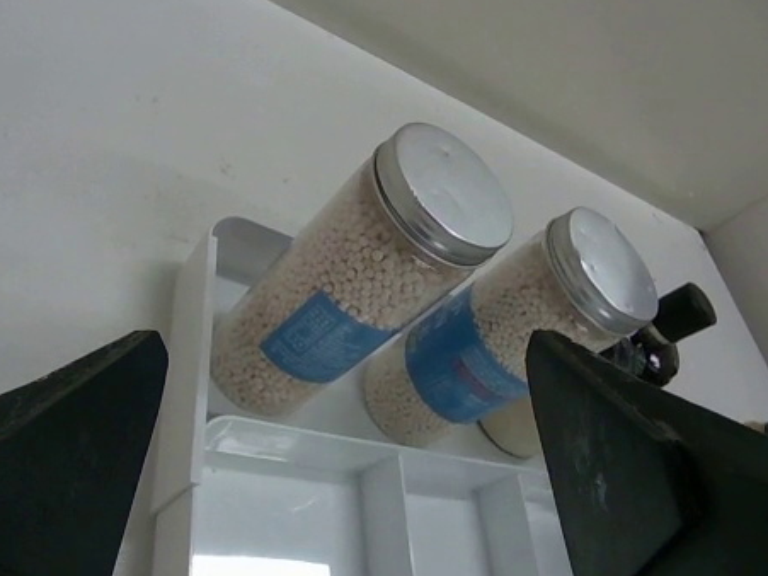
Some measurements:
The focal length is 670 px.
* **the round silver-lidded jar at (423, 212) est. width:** 5.4 cm
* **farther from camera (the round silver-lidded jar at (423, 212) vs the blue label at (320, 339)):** the blue label
